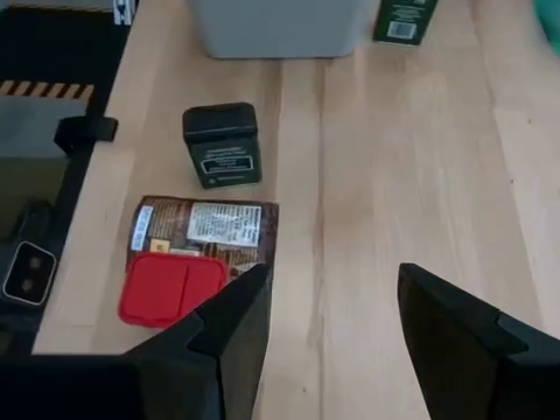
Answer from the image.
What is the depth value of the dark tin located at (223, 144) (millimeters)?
304 millimeters.

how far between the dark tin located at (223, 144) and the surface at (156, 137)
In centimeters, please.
11.8 centimeters.

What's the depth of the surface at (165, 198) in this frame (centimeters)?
34.6 centimeters.

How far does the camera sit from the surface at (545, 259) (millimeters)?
330 millimeters.

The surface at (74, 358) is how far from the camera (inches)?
1.4 inches.

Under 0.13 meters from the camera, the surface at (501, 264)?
Nope.

